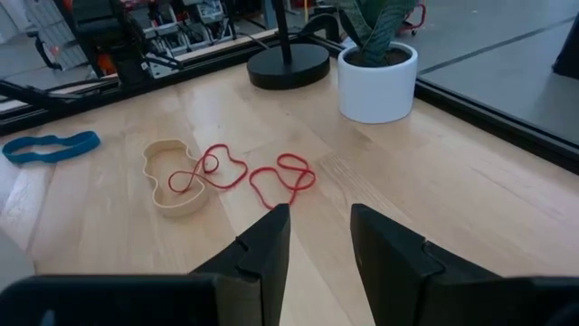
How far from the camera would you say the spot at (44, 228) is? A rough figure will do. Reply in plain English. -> From the lens, the spot at (44, 228) is about 311 mm away.
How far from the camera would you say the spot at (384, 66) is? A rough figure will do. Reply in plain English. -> From the lens, the spot at (384, 66) is about 359 mm away.
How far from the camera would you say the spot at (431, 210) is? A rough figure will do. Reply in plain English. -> From the lens, the spot at (431, 210) is about 261 mm away.
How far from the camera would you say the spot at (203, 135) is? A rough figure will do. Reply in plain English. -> From the lens, the spot at (203, 135) is about 415 mm away.
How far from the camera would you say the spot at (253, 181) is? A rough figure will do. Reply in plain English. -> From the lens, the spot at (253, 181) is about 324 mm away.
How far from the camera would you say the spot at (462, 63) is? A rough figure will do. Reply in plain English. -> From the lens, the spot at (462, 63) is about 2318 mm away.
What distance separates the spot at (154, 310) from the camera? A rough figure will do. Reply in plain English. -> From the lens, the spot at (154, 310) is about 36 mm away.
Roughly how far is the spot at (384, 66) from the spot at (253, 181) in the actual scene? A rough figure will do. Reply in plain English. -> Going straight from the spot at (384, 66) to the spot at (253, 181) covers 212 mm.
